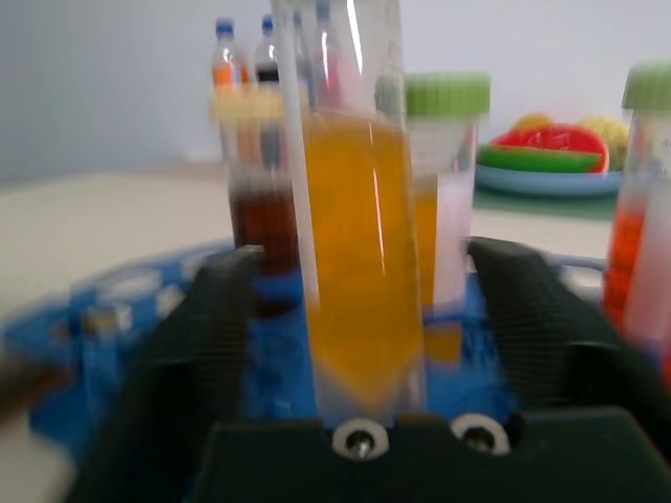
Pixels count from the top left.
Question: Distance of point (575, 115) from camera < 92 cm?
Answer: Yes

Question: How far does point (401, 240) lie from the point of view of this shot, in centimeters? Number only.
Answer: 10.4

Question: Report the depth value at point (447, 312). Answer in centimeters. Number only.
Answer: 14.7

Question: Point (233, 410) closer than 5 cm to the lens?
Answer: No

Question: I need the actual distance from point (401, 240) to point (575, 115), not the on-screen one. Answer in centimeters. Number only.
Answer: 54.4

